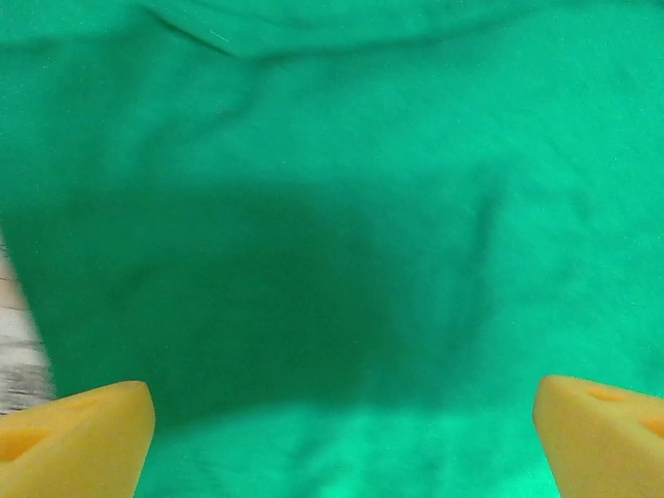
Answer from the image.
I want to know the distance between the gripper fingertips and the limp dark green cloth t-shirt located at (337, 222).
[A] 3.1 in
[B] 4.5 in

A

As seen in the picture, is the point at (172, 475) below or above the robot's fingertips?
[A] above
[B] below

B

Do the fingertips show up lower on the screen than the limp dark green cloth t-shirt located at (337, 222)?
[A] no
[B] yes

B

